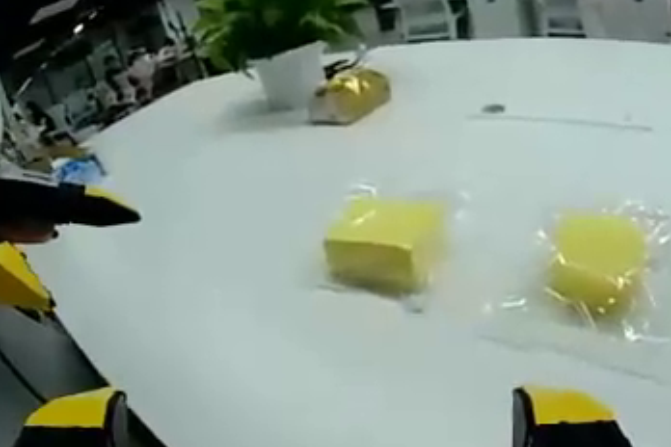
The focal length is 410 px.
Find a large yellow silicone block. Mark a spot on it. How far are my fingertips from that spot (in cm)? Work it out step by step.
Where the fingertips would meet: at (353, 384), depth ≈ 12.8 cm
Large yellow silicone block: at (386, 241), depth ≈ 31.1 cm
Ahead = object depth - fingertip depth = 31.1 - 12.8 = 18.3 cm
Right of the fingertips ≈ 4.0 cm
Down from the fingertips ≈ -3.7 cm
Straight-line distance = √(ahead² + right² + down²) = √(18.3² + 4.0² + (-3.7)²) = 19.1 cm
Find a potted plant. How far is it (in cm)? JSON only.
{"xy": [267, 26], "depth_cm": 73.0}
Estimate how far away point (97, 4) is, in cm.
447.6
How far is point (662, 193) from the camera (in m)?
0.301
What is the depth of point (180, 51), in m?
4.976
